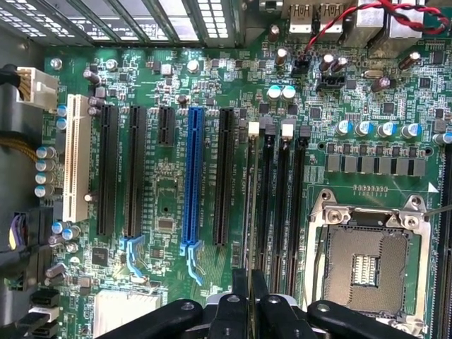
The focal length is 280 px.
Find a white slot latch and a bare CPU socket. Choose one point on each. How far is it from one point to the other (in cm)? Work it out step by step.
White slot latch: pixel (253, 128), depth ≈ 16.9 cm
Bare CPU socket: pixel (364, 261), depth ≈ 18.1 cm
Difference in the image plane ≈ 11.3 cm
Depth difference = 18.1 - 16.9 = 1.2 cm
Straight-line distance = √(difference in the image plane² + depth difference²) = √(11.3² + 1.2²) = 11.4 cm
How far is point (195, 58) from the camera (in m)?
0.190
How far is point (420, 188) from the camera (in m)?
0.177
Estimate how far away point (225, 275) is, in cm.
19.1
